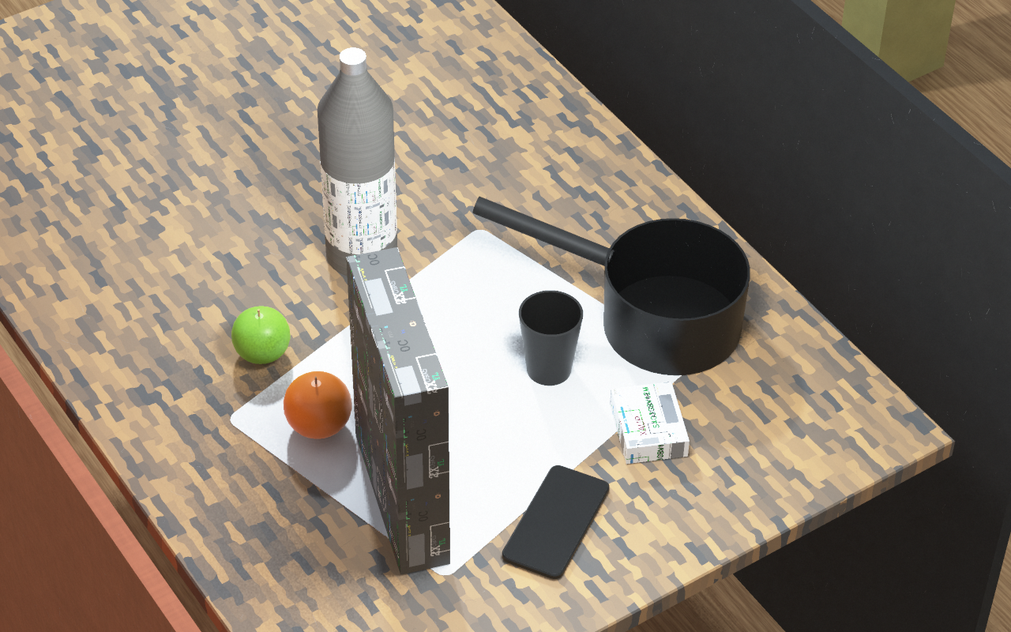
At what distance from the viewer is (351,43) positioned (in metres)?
3.18

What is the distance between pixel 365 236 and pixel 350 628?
532mm

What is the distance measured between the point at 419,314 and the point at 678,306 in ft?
1.65

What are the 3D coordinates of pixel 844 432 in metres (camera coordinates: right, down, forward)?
(0.389, 0.133, 2.703)

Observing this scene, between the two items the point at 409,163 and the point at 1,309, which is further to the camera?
the point at 409,163

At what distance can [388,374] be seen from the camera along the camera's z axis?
2368mm

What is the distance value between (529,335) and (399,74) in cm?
59.2

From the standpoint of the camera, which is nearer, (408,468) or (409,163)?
(408,468)

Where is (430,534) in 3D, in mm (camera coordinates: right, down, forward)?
(-80, 233, 2516)

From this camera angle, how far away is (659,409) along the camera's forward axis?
2686 mm

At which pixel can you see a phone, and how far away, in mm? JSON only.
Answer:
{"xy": [555, 521], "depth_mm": 2595}

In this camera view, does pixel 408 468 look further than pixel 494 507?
No

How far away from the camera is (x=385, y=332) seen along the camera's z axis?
94.81 inches

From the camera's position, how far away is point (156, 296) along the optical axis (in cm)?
284.4

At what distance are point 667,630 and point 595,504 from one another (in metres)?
0.94

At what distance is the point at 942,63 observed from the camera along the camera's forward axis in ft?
14.49

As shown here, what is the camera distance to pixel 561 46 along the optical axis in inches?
132.94

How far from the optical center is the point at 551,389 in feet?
9.00
